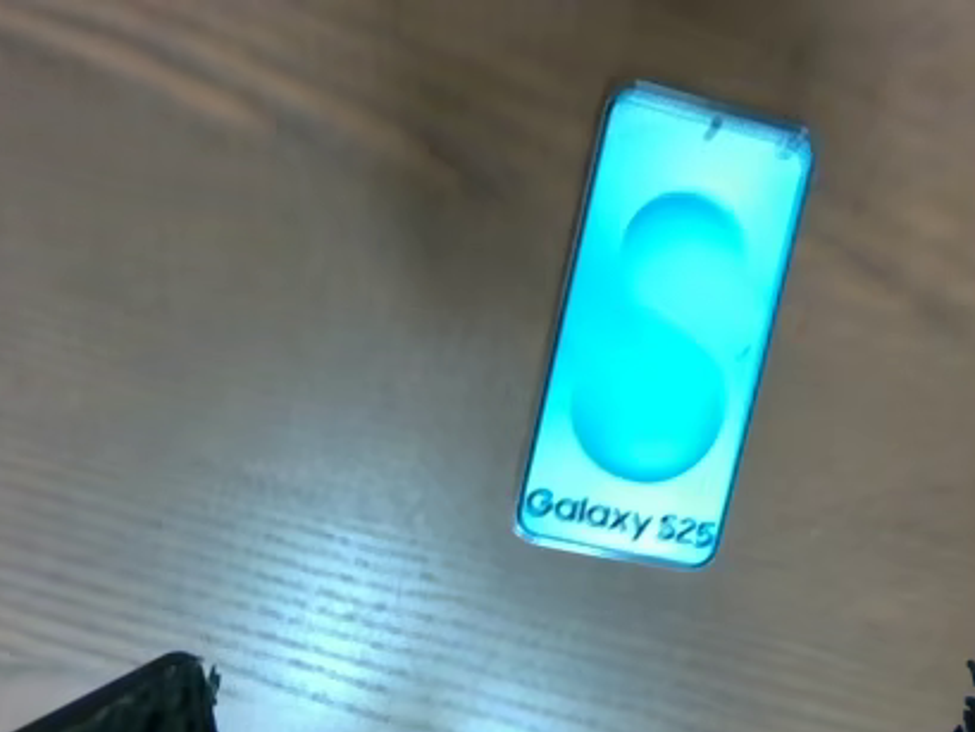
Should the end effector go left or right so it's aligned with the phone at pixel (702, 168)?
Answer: right
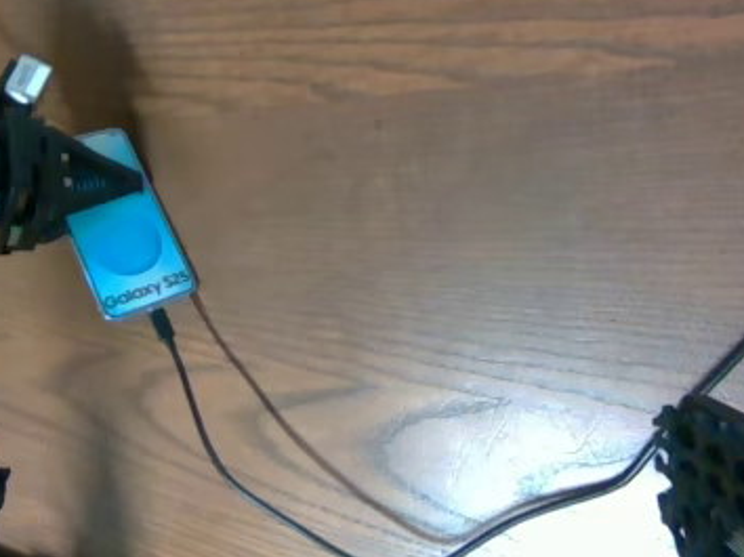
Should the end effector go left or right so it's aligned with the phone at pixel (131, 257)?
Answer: left
